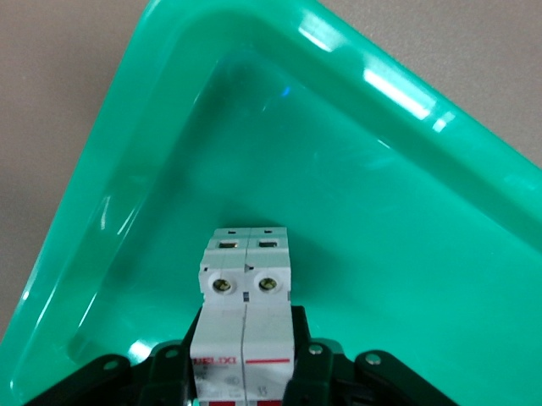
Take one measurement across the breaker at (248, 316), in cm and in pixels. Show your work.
Real size: about 3.4 cm
Edges: (200, 316), (290, 316)
Apparent size = 290 - 200 = 90 px
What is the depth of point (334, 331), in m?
0.185
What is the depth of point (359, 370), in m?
0.106
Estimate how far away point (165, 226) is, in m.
0.168
